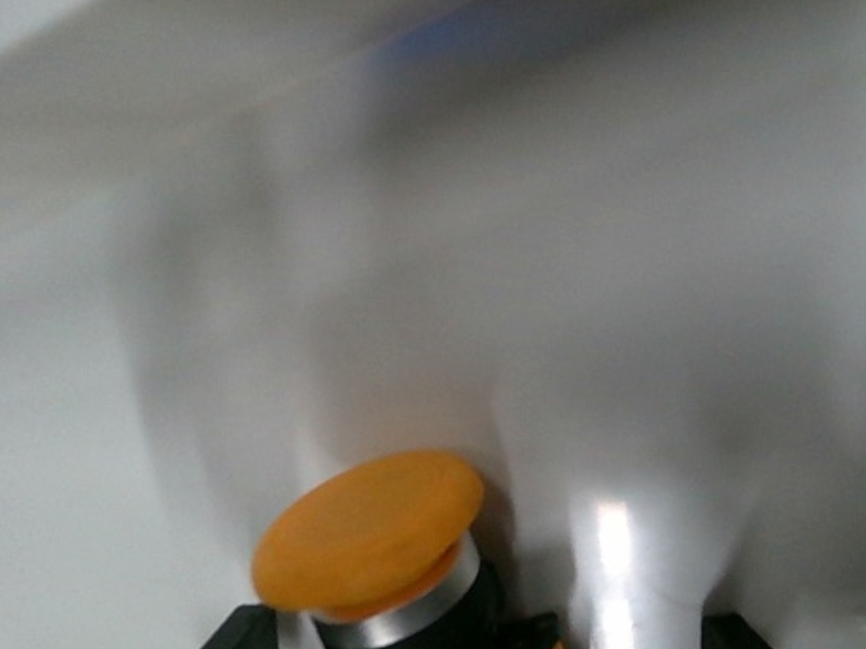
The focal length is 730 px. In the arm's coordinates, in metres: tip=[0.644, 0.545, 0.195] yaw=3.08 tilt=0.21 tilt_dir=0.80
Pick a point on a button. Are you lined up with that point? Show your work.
Button: pixel (369, 545)
Going straight down, the gripper lands at: (493, 613)
Offset right in the picture ~ -0.009 m
Offset up in the picture ~ 0.044 m
Picture right, in the arm's axes = (cos(yaw), sin(yaw)) = (cos(3.08), sin(3.08)) = (-0.998, 0.062)
Picture up, in the arm's axes = (-sin(yaw), cos(yaw)) = (-0.062, -0.998)
Move = offset right * picture right + offset up * picture up = -0.009 * (-0.998, 0.062) + 0.044 * (-0.062, -0.998) = (0.006, -0.044) m
New position = tip + move = (0.644, 0.545) + (0.006, -0.044) = (0.650, 0.501) m
Length of the move = sqrt(0.006**2 + (-0.044)**2) = 0.044 m
Lined up (within 0.02 m)? 0.044 >= 0.02, so no
